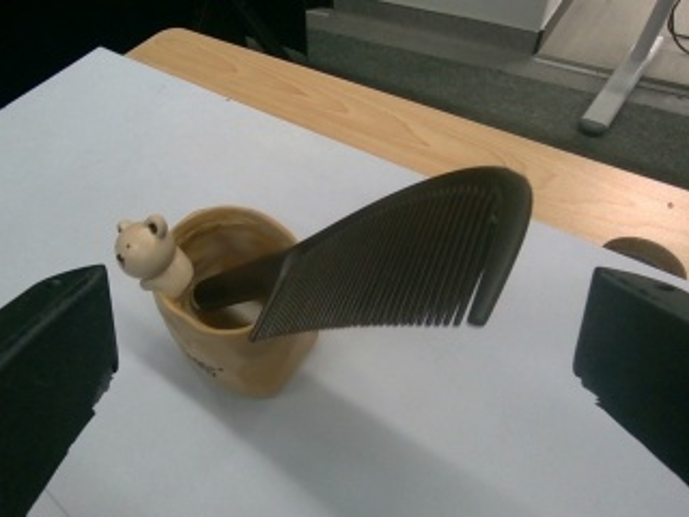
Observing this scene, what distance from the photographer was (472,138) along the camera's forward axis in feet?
1.33

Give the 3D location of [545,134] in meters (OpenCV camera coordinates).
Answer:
(0.555, -0.344, 1.355)

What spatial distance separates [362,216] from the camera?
15.8 cm

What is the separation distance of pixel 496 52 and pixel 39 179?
1578mm

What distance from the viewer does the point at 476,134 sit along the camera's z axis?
1.336 feet

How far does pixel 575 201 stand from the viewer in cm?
35.6

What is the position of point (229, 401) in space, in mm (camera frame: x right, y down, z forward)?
(-64, 79, 253)

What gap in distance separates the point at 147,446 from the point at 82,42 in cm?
119.5

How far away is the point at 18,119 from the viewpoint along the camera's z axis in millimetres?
423

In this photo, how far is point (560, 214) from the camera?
1.146ft

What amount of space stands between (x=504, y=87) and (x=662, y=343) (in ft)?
5.18

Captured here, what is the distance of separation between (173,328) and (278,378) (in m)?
0.06

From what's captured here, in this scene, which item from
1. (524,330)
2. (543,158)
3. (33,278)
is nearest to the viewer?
(524,330)

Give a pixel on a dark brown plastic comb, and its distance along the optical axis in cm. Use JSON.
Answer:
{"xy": [395, 257], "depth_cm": 12.7}

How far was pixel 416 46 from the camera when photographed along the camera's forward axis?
1.67 metres

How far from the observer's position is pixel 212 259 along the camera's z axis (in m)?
0.26

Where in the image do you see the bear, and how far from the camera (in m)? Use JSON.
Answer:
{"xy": [147, 250], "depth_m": 0.193}

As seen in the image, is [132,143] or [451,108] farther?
[451,108]

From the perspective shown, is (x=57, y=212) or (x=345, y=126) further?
(x=345, y=126)
